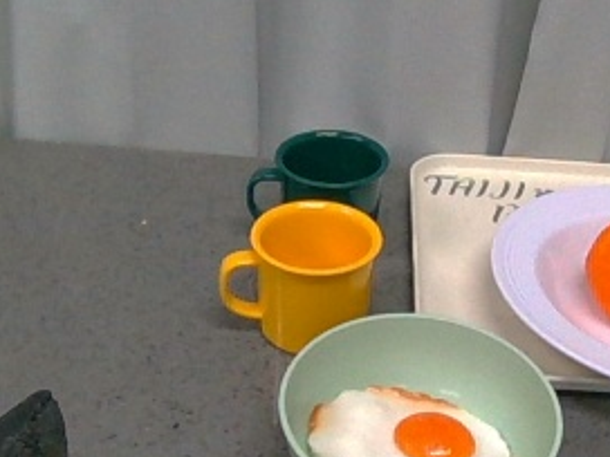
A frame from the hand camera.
What's the range from the camera to the spot at x=7, y=184? Round it. approx. 71 cm
Give me the range from the camera to the spot at x=445, y=444. Round it. approx. 44 cm
Can you tell how far the spot at x=151, y=209 is from the camera? Round it. approx. 68 cm
